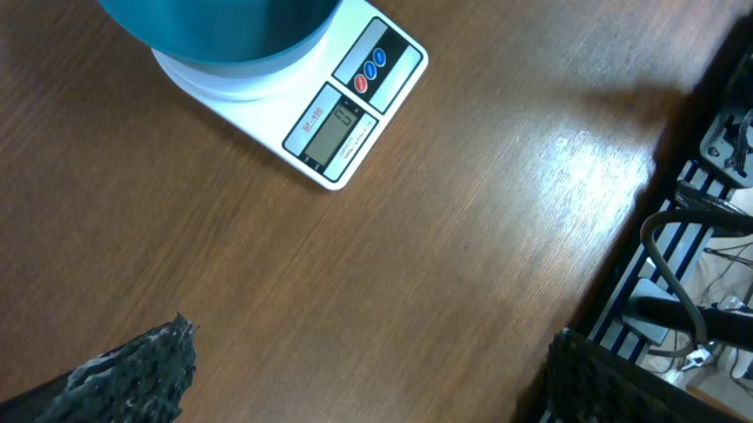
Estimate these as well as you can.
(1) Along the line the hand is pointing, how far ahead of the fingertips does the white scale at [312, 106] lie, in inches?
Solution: 10.0 inches
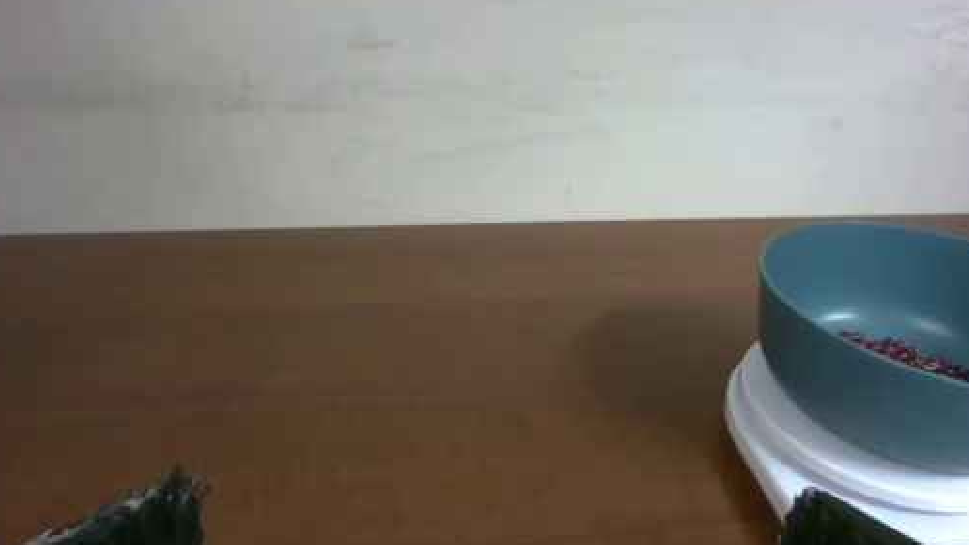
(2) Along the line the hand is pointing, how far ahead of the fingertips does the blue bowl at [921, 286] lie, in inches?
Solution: 10.7 inches
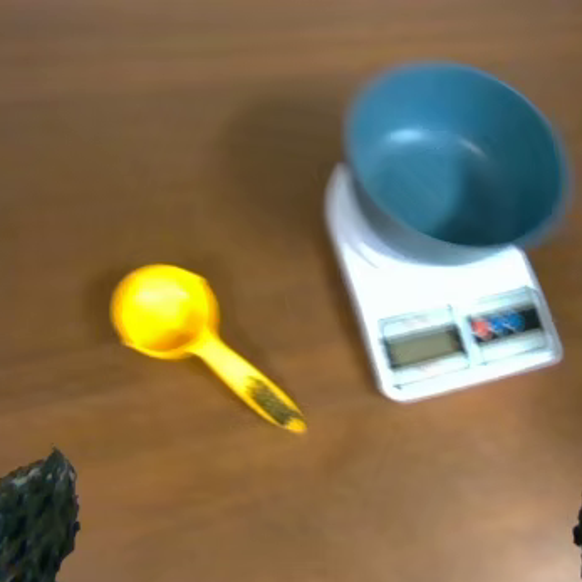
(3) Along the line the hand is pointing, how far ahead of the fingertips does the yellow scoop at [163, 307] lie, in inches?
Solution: 11.1 inches
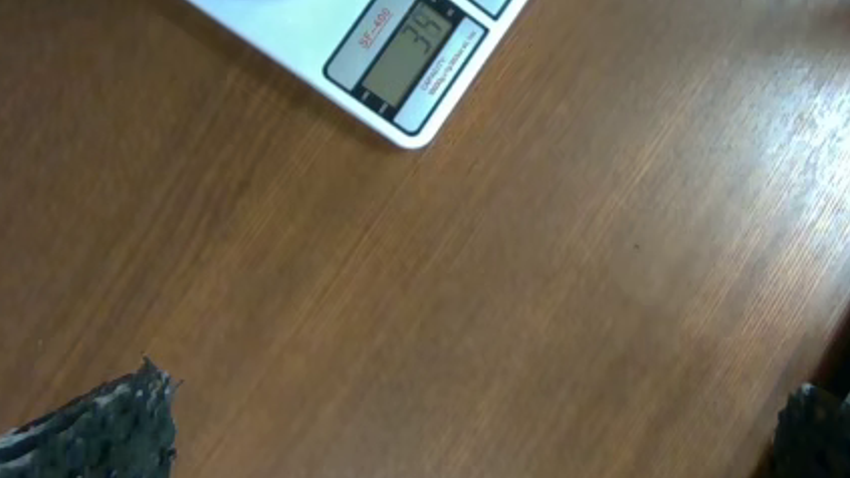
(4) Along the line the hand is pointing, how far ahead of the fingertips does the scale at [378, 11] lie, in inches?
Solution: 9.9 inches
